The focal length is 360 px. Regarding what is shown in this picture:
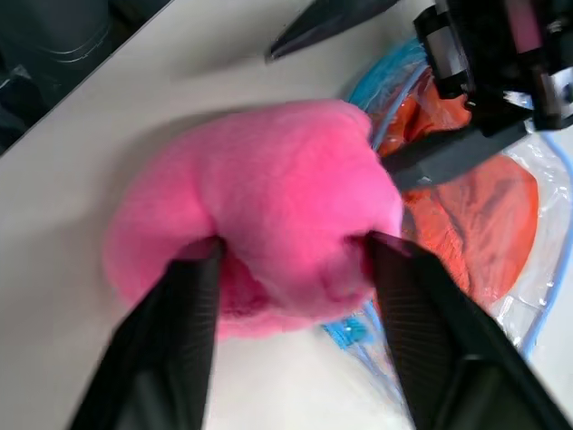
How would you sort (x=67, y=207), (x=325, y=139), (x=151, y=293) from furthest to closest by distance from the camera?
1. (x=67, y=207)
2. (x=325, y=139)
3. (x=151, y=293)

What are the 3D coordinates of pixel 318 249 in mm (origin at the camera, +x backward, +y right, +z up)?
(-91, 8, -9)

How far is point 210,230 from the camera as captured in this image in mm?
99

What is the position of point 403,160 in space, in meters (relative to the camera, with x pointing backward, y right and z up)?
(-0.114, 0.037, 0.018)

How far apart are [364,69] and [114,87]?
14.2 centimetres

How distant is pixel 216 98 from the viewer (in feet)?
0.58

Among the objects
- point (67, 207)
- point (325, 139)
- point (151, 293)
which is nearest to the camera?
point (151, 293)

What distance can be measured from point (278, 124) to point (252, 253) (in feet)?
0.12

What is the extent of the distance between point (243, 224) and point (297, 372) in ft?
0.40

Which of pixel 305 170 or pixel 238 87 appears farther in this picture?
pixel 238 87

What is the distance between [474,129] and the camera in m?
0.12

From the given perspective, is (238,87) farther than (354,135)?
Yes

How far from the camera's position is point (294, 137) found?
0.10 metres

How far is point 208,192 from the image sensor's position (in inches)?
3.78

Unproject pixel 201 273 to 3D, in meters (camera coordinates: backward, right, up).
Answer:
(-0.076, -0.018, -0.012)

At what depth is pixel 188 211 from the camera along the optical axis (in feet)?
0.32

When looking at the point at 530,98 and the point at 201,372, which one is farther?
the point at 530,98

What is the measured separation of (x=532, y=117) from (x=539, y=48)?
0.03m

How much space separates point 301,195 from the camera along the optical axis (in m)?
0.09

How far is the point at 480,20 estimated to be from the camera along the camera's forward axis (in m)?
0.12

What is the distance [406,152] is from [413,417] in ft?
0.25

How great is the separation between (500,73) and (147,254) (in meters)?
0.13

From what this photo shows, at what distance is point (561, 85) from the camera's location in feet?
0.36
